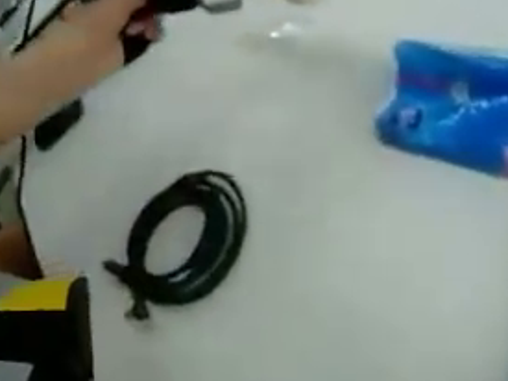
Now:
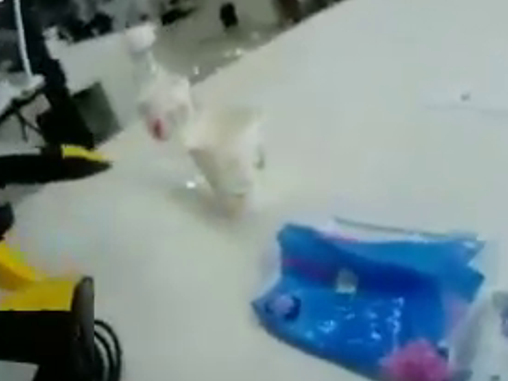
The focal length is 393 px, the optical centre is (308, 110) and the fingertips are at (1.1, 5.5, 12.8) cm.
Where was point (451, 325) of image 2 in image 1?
out of view
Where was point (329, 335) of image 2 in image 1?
[452, 137]
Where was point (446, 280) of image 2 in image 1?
out of view
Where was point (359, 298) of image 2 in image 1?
[474, 103]
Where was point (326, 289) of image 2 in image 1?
[441, 99]
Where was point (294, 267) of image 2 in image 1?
[409, 82]
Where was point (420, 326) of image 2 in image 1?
out of view
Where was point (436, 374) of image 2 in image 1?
out of view
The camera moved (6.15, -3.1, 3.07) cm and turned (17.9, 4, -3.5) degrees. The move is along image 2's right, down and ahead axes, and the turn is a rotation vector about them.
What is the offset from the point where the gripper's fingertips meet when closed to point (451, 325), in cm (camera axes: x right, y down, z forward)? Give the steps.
Match in image 1: out of view, so can't triangulate
Depth ≈ 16.6 cm
Right of the camera ≈ 7.1 cm
Down from the camera ≈ 10.7 cm
Offset = (right, down, depth) − fingertips = (7.1, 10.7, 16.6) − (1.1, 5.5, 12.8) = (6.0, 5.2, 3.8) cm
Between the fingers? no
